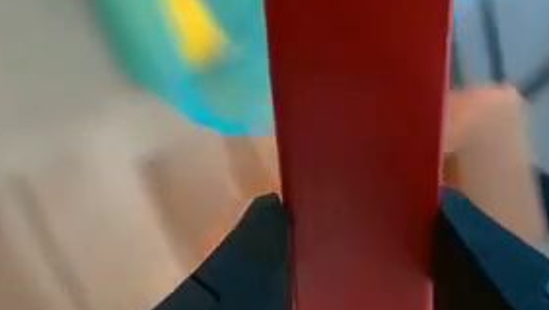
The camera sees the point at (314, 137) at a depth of 8.9 cm.
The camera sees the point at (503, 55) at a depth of 197.1 cm.
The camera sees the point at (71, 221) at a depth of 26.0 cm.
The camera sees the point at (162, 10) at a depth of 19.6 cm.
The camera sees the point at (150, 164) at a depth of 27.8 cm.
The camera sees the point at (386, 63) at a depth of 8.3 cm.
